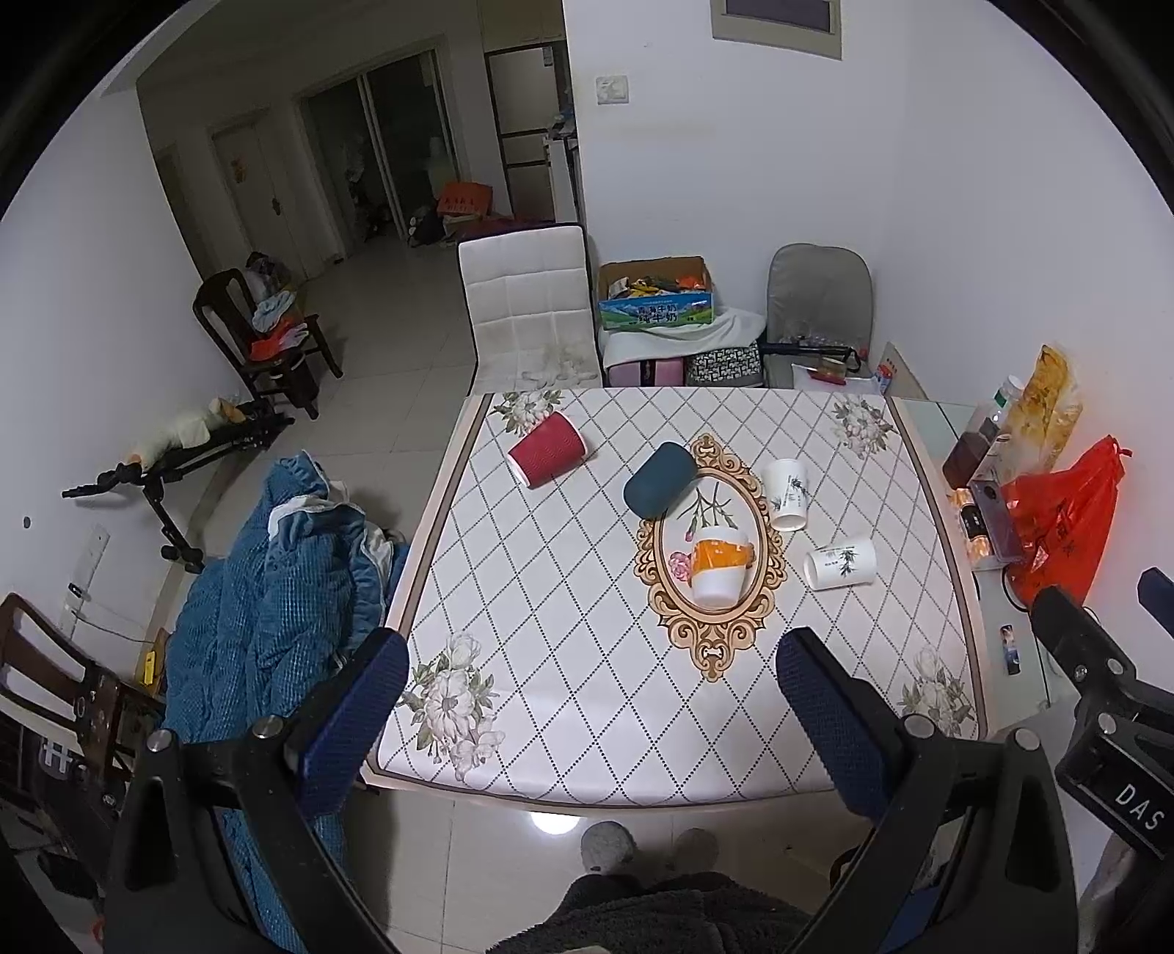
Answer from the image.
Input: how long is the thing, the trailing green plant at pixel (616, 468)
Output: Trailing green plant not visible
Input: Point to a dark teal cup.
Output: (658, 478)
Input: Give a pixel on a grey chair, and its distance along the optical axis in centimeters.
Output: (819, 309), 131.0 centimetres
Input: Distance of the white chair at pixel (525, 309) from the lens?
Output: 135.9 centimetres
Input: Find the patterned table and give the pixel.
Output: (557, 660)
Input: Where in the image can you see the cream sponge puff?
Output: Not in frame
